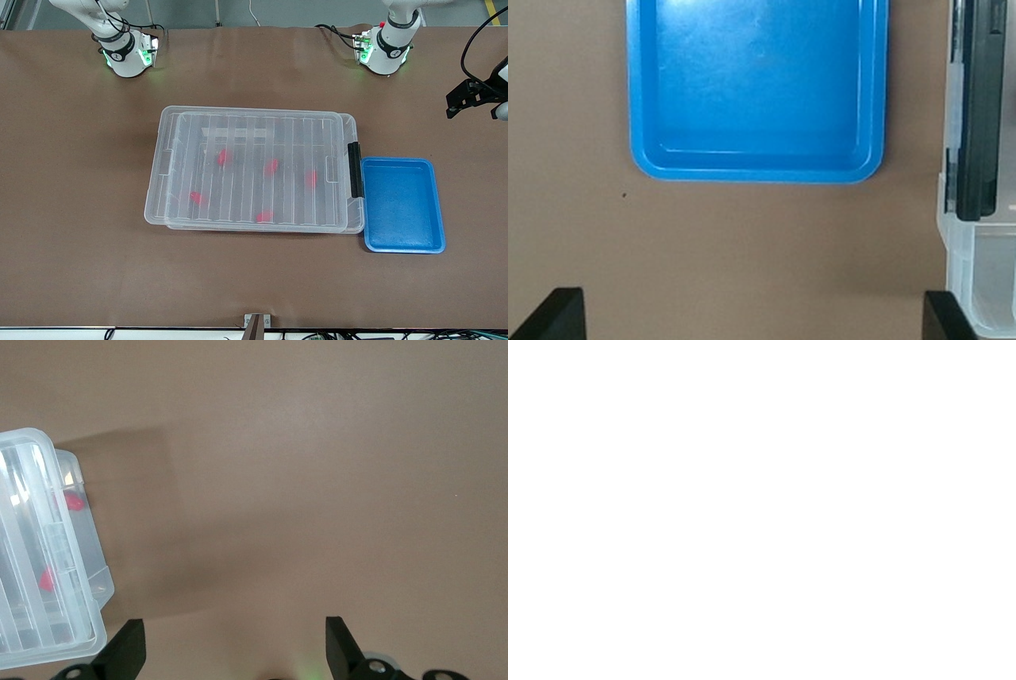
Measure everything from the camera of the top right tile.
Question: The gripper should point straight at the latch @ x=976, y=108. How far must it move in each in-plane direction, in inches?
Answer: Approximately 6.1 in right and 1.5 in up.

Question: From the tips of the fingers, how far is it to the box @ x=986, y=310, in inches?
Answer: About 15.5 in from the box @ x=986, y=310.

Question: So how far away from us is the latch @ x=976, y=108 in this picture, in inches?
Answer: 17.4 in from the camera.

